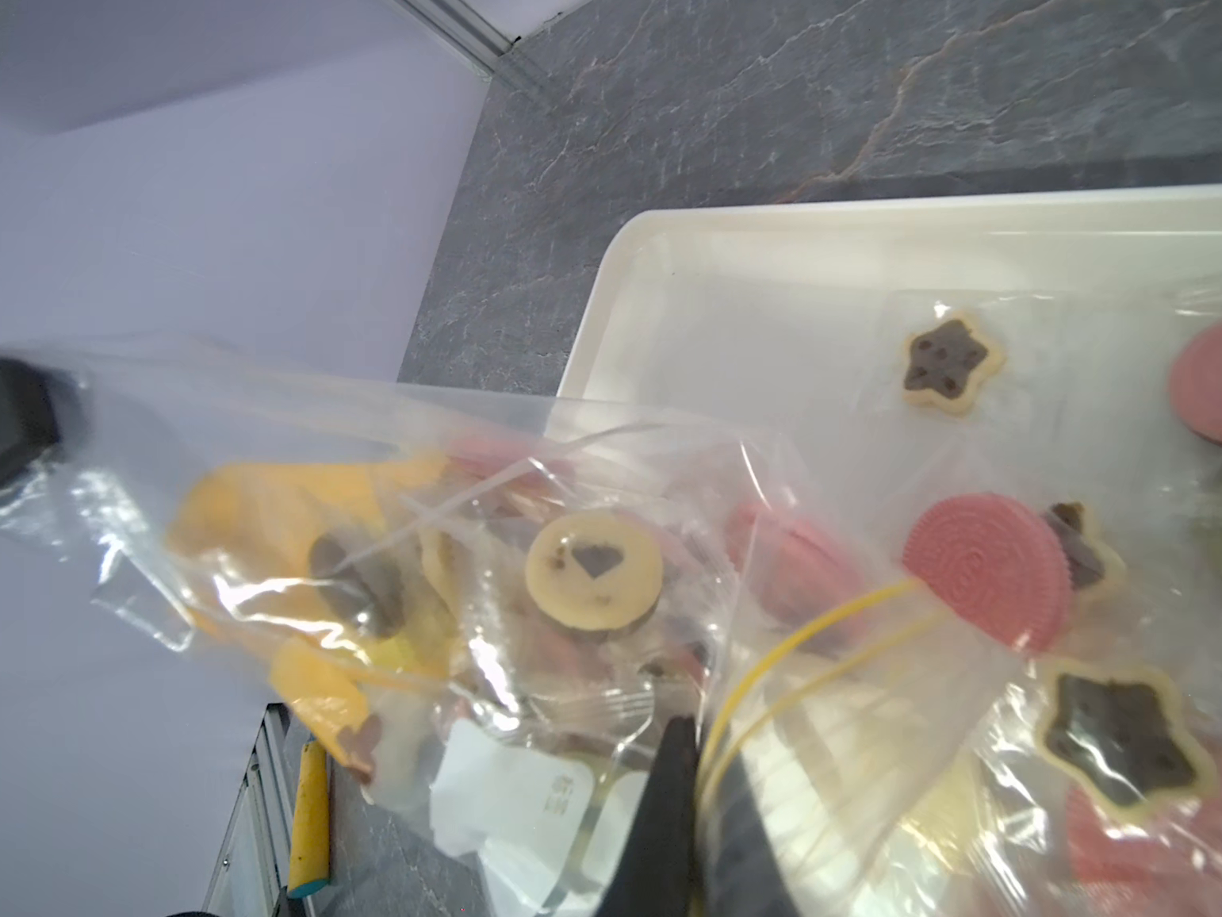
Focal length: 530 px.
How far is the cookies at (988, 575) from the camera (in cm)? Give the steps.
Physical size ≈ 3.2 cm
Opposite edges: (961, 617), (1031, 510)
Size in pixels = √((1031 - 961)² + (617 - 510)²) = 128 px
Depth = focal length · physical size / size in pixels = 530 · 3.2 / 128 = 13.2 cm
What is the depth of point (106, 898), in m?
0.524
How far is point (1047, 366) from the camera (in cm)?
15.3
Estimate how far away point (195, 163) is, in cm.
46.2
